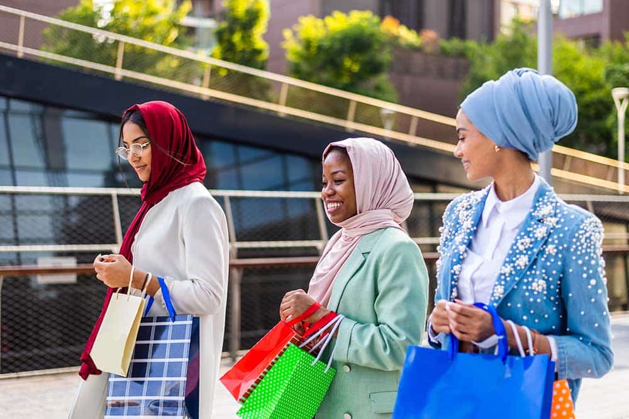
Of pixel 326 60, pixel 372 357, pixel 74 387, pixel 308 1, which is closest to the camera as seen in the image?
pixel 372 357

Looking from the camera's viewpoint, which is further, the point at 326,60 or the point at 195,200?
the point at 326,60

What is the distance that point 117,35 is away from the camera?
1485cm

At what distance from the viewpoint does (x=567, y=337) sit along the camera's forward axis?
79.7 inches

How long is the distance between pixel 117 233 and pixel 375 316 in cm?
661

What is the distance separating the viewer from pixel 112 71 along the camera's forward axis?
1456cm

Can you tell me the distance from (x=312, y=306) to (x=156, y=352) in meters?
0.61

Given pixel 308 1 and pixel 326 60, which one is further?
pixel 308 1

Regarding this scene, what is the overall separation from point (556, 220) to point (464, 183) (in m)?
15.2

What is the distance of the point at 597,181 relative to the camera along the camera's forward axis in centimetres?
1816

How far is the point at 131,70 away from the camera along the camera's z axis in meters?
14.8

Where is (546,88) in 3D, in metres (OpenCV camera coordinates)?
(0.58, -0.30, 2.08)

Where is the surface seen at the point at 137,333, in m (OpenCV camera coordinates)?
(-0.63, 0.44, 2.97)

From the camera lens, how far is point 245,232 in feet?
45.1

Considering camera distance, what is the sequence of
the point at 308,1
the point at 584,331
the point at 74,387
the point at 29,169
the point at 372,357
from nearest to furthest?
the point at 584,331
the point at 372,357
the point at 74,387
the point at 29,169
the point at 308,1

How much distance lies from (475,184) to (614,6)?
126ft

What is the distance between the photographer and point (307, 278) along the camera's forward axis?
13977 mm

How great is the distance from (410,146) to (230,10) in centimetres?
2691

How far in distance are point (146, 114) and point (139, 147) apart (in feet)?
0.43

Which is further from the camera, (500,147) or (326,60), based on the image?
(326,60)

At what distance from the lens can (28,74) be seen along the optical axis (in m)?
14.0

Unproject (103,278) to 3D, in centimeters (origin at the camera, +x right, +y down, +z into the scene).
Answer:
(-75, 25, 299)

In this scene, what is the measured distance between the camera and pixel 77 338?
11.9 metres
